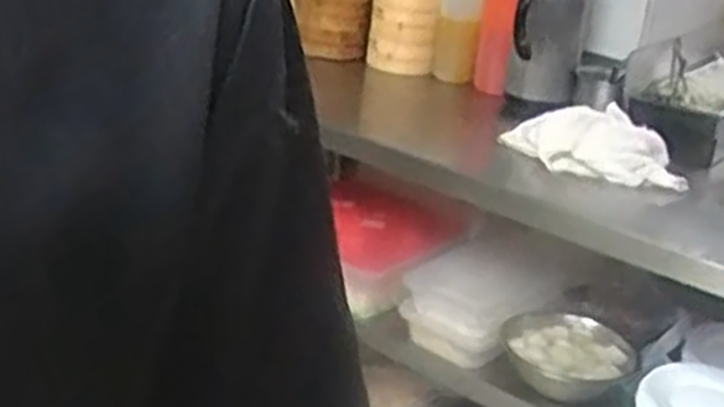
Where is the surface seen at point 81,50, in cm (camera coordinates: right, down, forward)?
(-5.1, -2.8, 18.3)

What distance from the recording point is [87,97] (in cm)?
18.4

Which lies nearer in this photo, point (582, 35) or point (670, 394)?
point (670, 394)

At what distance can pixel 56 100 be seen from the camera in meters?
0.180

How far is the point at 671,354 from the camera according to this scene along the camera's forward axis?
164.1 cm

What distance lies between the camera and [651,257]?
4.108ft

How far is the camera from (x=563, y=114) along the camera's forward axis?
1.582m

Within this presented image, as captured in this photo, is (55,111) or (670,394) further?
(670,394)

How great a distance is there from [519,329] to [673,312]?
1.046ft

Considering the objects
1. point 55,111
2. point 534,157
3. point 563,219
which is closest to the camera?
point 55,111

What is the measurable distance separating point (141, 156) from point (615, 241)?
3.839 feet

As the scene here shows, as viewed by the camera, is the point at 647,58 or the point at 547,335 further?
the point at 647,58

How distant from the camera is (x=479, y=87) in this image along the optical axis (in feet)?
6.233

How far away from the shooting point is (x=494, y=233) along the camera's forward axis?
5.940 ft

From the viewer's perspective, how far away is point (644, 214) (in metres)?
1.476

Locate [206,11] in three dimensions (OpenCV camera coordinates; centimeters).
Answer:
(-3.2, -3.9, 20.2)

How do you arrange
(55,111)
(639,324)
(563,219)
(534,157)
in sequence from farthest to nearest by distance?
(639,324) > (534,157) > (563,219) > (55,111)

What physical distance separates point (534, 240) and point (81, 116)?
1.660m

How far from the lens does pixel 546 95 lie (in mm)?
1791

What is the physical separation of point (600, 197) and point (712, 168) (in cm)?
25.3

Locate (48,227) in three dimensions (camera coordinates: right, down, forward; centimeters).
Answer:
(-5.6, 0.4, 17.9)

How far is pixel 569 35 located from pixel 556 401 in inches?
25.84

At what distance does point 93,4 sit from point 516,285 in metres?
1.535
